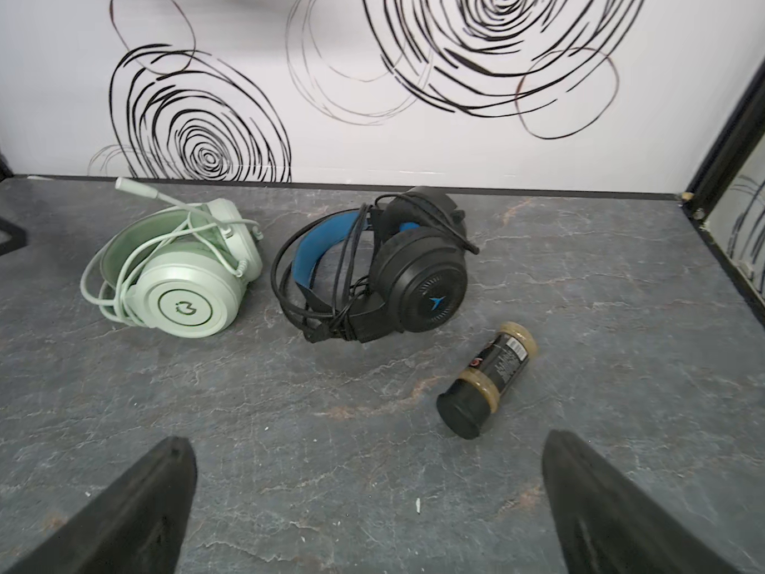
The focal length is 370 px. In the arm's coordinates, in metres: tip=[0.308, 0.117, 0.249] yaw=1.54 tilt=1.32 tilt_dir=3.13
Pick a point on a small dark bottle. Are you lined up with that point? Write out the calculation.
Small dark bottle: at (470, 399)
Spot straight below the gripper: below the picture
Offset right in the picture ~ 0.072 m
Offset up in the picture ~ 0.112 m
Picture right, in the arm's axes = (cos(yaw), sin(yaw)) = (cos(1.54), sin(1.54)) = (0.031, 1.000)
Picture up, in the arm's axes = (-sin(yaw), cos(yaw)) = (-1.000, 0.031)
Move = offset right * picture right + offset up * picture up = 0.072 * (0.031, 1.000) + 0.112 * (-1.000, 0.031) = (-0.110, 0.075) m
Target = tip + move = (0.308, 0.117) + (-0.110, 0.075) = (0.198, 0.192) m
Length of the move = sqrt((-0.110)**2 + 0.075**2) = 0.133 m
Lined up (within 0.02 m)? 0.133 >= 0.02, so no
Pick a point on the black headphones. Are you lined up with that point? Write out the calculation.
Black headphones: at (411, 290)
Spot straight below the gripper: below the picture
Offset right in the picture ~ 0.029 m
Offset up in the picture ~ 0.188 m
Picture right, in the arm's axes = (cos(yaw), sin(yaw)) = (cos(1.54), sin(1.54)) = (0.031, 1.000)
Picture up, in the arm's axes = (-sin(yaw), cos(yaw)) = (-1.000, 0.031)
Move = offset right * picture right + offset up * picture up = 0.029 * (0.031, 1.000) + 0.188 * (-1.000, 0.031) = (-0.187, 0.035) m
Target = tip + move = (0.308, 0.117) + (-0.187, 0.035) = (0.121, 0.152) m
Length of the move = sqrt((-0.187)**2 + 0.035**2) = 0.190 m
Lined up (within 0.02 m)? 0.190 >= 0.02, so no
